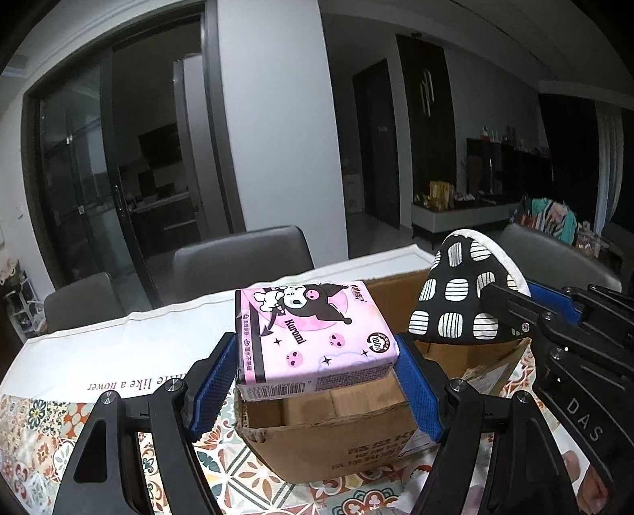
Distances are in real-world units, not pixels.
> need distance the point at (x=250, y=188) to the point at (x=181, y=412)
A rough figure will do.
4 feet
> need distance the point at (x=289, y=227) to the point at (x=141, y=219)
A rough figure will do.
10 feet
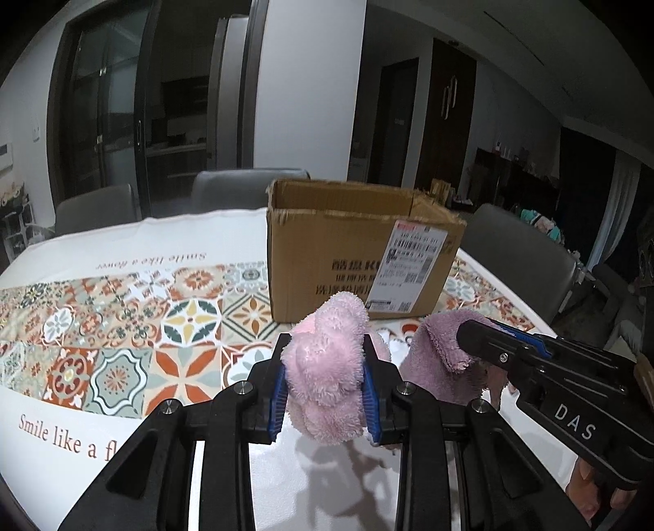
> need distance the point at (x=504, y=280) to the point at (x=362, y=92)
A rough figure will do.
12 feet
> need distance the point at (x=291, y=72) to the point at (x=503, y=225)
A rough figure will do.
4 feet
